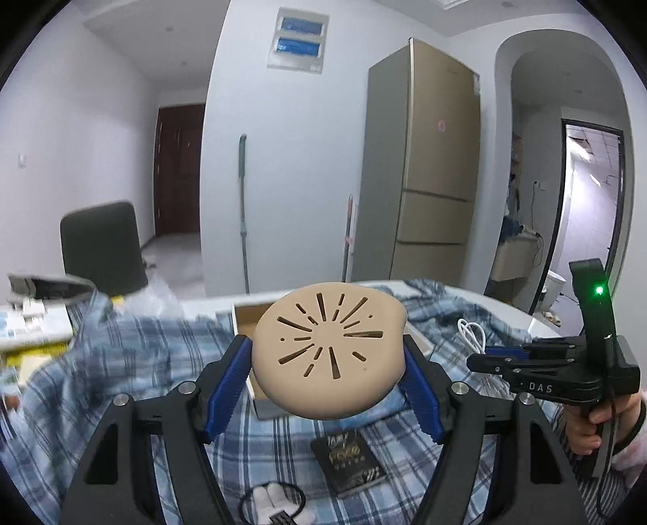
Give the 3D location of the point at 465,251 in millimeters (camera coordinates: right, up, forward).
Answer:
(855, 127, 1313)

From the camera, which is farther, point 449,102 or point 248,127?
point 248,127

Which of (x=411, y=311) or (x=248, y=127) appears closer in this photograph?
(x=411, y=311)

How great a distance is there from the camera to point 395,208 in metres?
1.13

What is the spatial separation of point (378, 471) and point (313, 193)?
1.41 metres

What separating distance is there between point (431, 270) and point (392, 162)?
0.61 m

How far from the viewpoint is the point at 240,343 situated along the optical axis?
0.10m

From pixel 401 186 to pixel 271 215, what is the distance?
0.74 meters

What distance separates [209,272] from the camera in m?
1.39

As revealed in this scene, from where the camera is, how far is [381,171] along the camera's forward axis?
4.012 ft

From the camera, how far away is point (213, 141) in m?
1.12

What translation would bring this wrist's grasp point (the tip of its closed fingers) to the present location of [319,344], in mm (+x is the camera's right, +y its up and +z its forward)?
(-1, 3, -25)

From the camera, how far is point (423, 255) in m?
1.21

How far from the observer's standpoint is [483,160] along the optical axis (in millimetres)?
1277

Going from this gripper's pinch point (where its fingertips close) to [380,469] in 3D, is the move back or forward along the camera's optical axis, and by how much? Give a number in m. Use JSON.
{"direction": "forward", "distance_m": 0.030}

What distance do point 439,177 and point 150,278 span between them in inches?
104.30

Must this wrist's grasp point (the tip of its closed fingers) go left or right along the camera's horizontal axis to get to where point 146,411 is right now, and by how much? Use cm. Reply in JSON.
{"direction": "left", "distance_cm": 6.1}

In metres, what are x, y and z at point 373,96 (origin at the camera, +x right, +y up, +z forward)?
(0.298, 1.042, 1.180)

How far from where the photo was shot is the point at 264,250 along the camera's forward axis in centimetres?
144.5

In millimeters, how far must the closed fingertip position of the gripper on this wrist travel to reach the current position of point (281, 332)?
27

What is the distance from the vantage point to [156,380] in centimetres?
22.1

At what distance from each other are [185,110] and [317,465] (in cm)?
434.3

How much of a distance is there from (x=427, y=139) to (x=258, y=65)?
1.02 m

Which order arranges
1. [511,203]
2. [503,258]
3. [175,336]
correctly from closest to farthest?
[175,336]
[503,258]
[511,203]

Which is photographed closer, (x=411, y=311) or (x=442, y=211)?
(x=411, y=311)

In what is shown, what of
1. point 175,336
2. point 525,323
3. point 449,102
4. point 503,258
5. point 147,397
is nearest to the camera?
point 147,397

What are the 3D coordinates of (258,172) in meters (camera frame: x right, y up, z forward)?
(-0.360, 0.556, 1.270)
